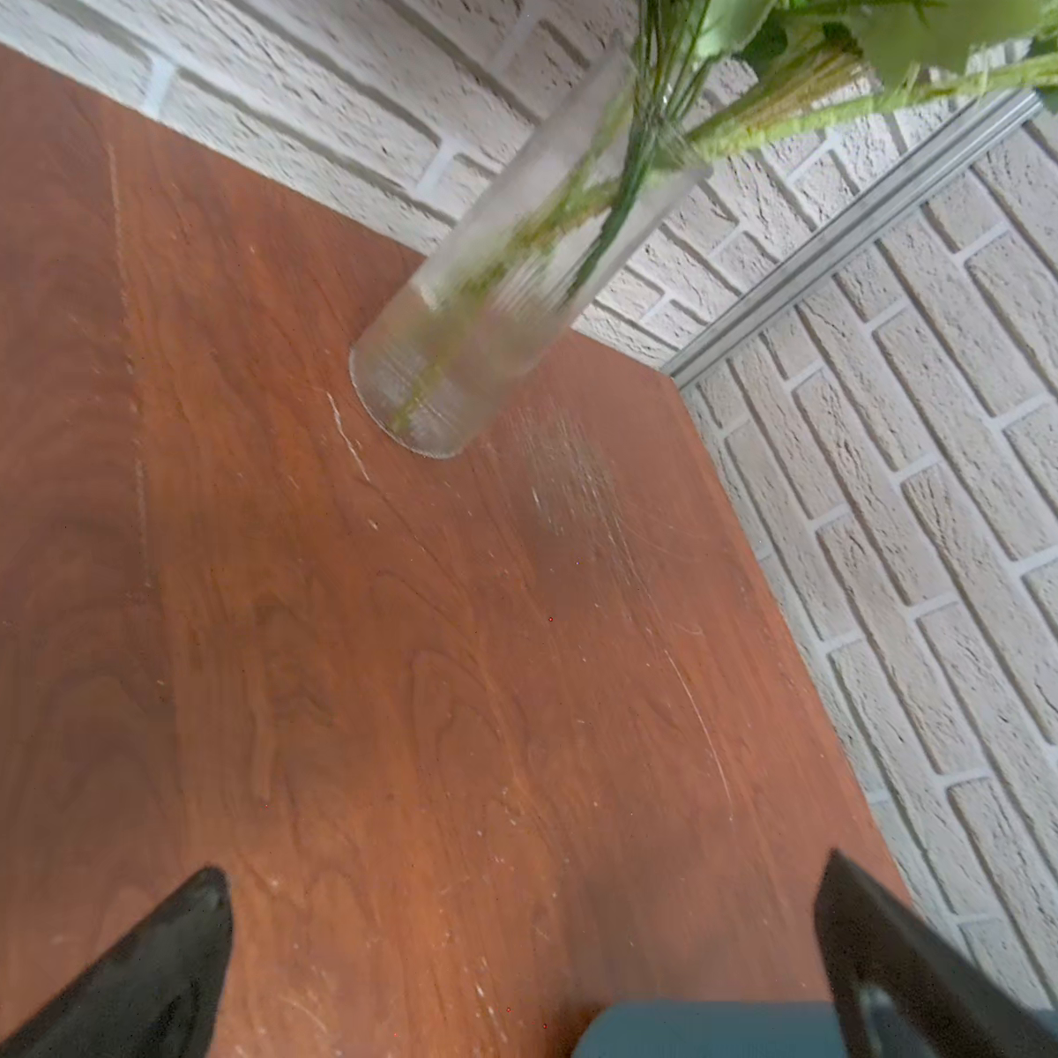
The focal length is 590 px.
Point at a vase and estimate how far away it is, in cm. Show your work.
Pixel: (556, 226)
Opposite edges: (470, 209), (582, 308)
Span in the image = sqrt((582 - 470)^2 + (308 - 209)^2) = 149 px
Physical span ≈ 7.1 cm
Distance from the camera = focal length * physical span / span in the image = 590 * 7.1 / 149 = 28.1 cm
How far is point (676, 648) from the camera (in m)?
0.460
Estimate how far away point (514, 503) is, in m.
0.397
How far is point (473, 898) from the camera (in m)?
0.253
